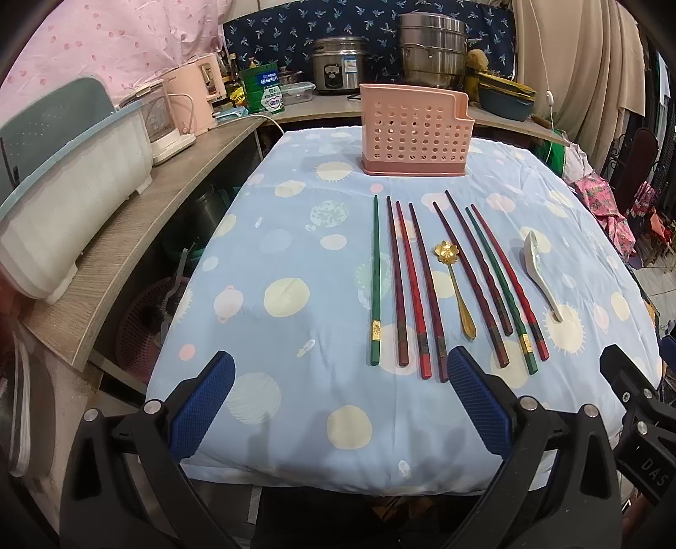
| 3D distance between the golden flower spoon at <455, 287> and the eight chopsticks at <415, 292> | 4.5 centimetres. |
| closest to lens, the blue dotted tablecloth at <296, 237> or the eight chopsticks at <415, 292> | The eight chopsticks. |
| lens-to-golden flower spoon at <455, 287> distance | 24.5 centimetres. |
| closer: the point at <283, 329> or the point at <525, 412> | The point at <525, 412>. |
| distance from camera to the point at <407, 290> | 24.8 centimetres. |
